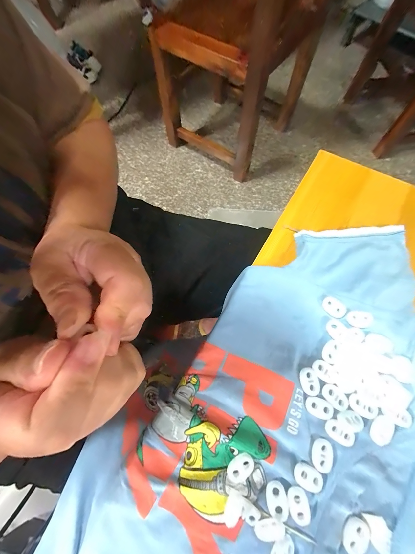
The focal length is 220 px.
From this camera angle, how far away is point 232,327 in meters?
0.216

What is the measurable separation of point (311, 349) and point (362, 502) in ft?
0.369

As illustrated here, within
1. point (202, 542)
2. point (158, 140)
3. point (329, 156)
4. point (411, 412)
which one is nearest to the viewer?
point (202, 542)

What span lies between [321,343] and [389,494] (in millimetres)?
117

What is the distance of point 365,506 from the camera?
6.55 inches

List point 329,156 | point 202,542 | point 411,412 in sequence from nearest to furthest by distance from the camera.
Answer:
point 202,542, point 411,412, point 329,156

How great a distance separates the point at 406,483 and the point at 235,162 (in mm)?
1054

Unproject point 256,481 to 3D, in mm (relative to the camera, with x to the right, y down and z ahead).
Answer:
(39, 162, 174)

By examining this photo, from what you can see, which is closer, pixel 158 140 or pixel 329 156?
pixel 329 156

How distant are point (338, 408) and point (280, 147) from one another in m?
1.134

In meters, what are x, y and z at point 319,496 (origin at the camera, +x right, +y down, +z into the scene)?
(0.086, 0.169, 0.169)

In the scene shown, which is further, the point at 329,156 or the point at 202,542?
the point at 329,156

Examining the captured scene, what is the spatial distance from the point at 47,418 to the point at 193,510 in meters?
0.157

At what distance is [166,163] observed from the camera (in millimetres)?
1028

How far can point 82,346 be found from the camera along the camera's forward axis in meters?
0.102

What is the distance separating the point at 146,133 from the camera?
3.510 feet

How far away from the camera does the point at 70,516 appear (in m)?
0.178

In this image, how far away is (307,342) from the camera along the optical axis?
0.209 metres

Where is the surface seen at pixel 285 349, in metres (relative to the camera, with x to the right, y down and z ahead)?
(0.073, 0.068, 0.205)

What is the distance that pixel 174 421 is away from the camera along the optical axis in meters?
0.183

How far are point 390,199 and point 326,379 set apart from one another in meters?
0.274

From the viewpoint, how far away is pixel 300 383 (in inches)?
7.64

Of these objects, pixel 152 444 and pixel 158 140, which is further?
pixel 158 140
